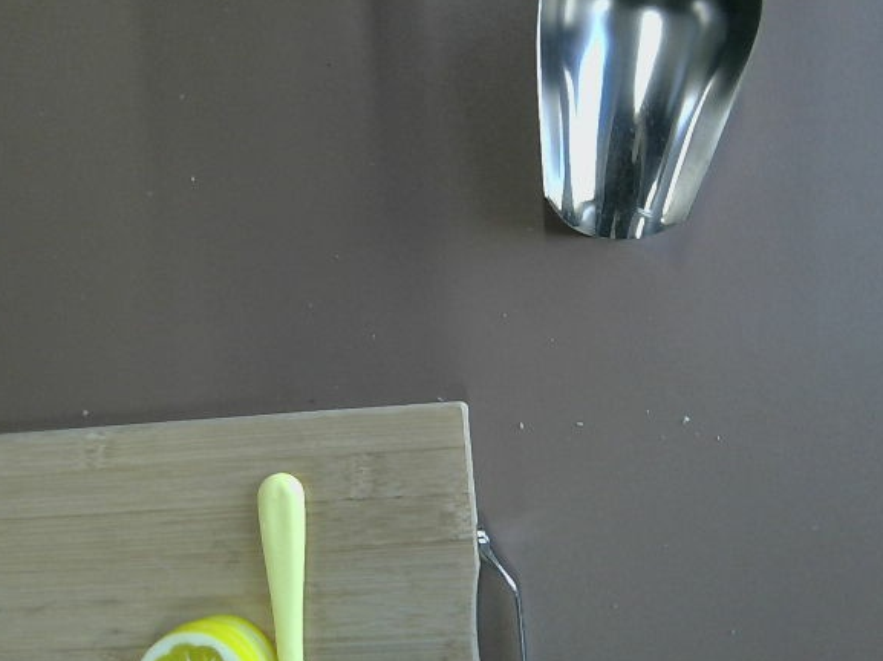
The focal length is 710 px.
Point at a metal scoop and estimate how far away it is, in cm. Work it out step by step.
Location: (645, 37)
Edge pixels: (539, 97), (733, 97)
Apparent span = 733 − 539 = 194 px
Real span ≈ 8.7 cm
Depth = focal length × real span / apparent span = 710 × 8.7 / 194 = 31.8 cm
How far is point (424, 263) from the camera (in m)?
0.358
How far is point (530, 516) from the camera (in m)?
0.354
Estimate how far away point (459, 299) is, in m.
0.357
